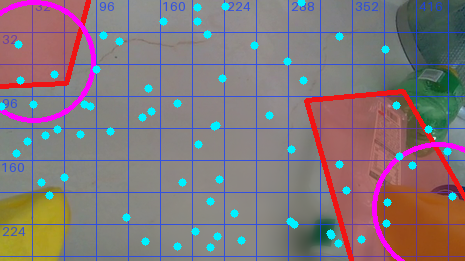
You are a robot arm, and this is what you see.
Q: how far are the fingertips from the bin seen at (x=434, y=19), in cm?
43.5 cm
